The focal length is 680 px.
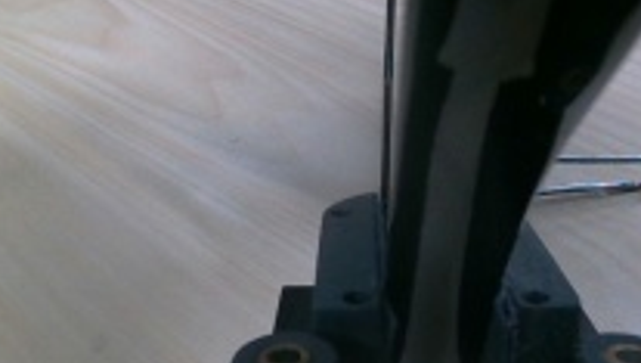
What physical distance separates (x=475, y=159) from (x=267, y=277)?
0.15 metres

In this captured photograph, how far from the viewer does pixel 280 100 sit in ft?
0.84

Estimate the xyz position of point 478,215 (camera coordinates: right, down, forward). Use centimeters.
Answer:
(1.6, 0.3, 6.7)

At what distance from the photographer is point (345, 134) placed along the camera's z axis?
238mm

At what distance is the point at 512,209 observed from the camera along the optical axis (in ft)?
0.21

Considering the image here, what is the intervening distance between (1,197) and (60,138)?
3.2 centimetres

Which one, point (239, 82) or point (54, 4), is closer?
point (239, 82)

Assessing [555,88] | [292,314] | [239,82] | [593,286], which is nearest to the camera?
[555,88]

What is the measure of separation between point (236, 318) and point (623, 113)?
0.462 feet

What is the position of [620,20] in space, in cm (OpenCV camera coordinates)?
(2.2, -1.2, 4.9)

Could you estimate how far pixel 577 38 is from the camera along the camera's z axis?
0.05m

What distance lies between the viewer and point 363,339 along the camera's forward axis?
7.6cm

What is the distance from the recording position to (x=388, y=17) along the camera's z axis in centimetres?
27.0

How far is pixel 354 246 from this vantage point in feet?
0.30

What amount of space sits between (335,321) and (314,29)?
0.710 ft

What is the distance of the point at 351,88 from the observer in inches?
9.92

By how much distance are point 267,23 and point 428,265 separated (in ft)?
0.75

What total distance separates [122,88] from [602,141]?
7.36 inches

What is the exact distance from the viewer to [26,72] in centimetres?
30.4

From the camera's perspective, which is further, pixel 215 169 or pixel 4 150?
pixel 4 150

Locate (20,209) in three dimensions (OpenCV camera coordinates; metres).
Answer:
(-0.110, 0.010, 0.253)

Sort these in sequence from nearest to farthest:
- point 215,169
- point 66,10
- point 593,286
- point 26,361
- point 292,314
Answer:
point 292,314 → point 593,286 → point 26,361 → point 215,169 → point 66,10

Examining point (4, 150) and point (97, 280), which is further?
point (4, 150)
